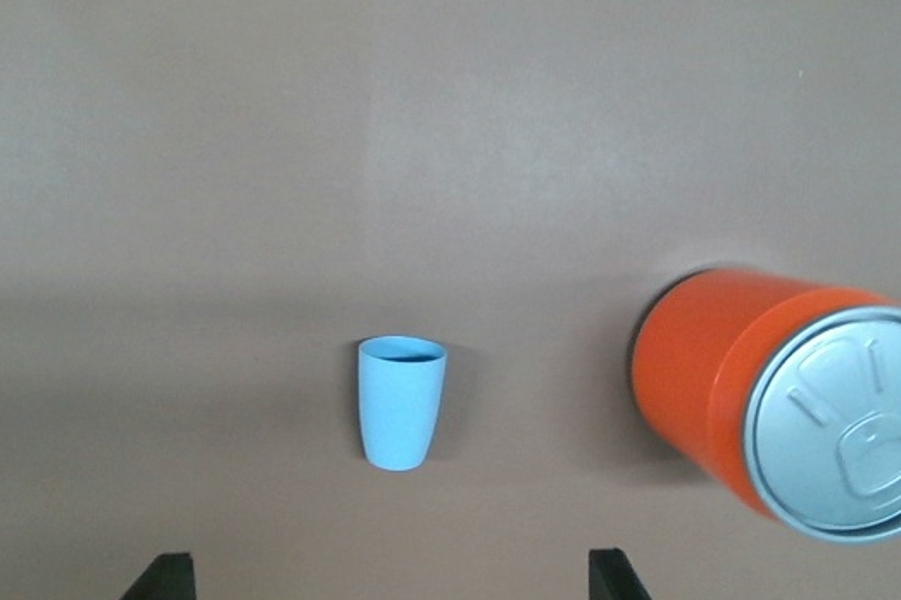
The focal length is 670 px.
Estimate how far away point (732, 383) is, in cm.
45.7
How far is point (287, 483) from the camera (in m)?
0.642
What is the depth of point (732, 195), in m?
0.617
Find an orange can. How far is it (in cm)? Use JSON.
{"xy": [825, 400], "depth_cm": 43.5}
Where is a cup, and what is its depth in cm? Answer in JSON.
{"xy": [401, 368], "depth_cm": 56.4}
